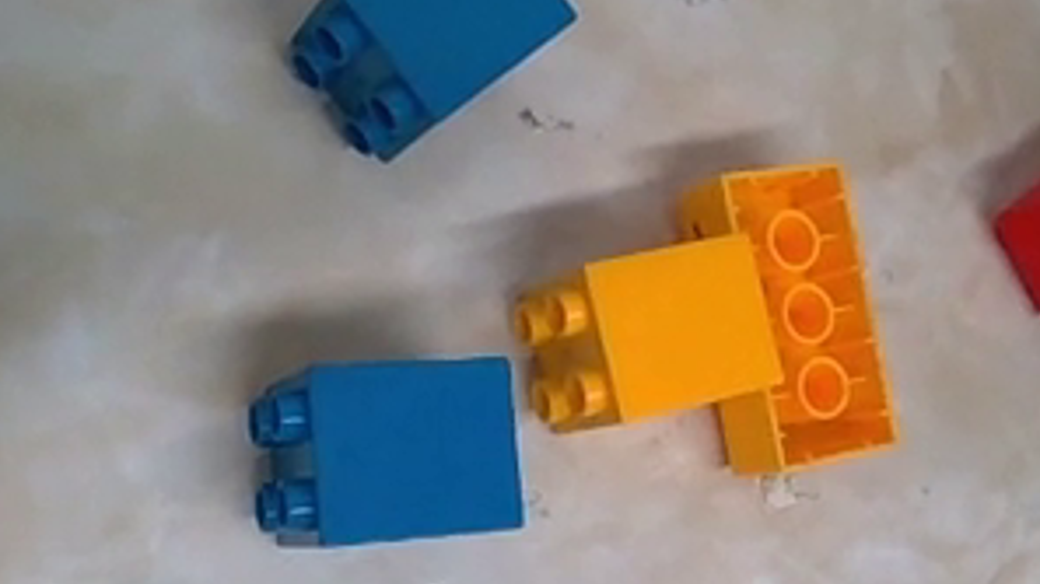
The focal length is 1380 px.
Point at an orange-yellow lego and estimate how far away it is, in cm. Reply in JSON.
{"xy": [828, 414], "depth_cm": 29.2}
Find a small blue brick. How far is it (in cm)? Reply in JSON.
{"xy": [453, 5], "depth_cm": 25.7}
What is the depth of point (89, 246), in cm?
25.7
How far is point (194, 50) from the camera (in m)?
0.269
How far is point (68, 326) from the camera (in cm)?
25.4
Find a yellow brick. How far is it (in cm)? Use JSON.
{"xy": [656, 330], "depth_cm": 26.7}
